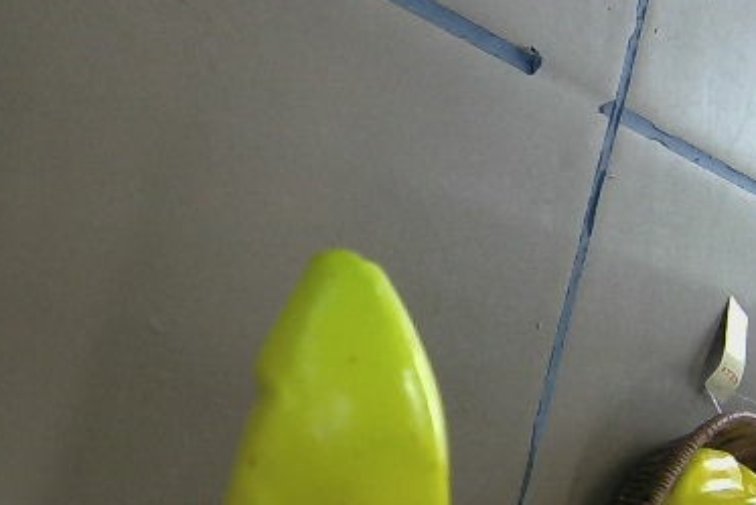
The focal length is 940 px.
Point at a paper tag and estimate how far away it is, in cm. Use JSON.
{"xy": [724, 380], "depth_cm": 68.6}
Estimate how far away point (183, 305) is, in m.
0.371
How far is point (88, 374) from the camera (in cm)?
34.7
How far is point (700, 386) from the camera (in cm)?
68.0
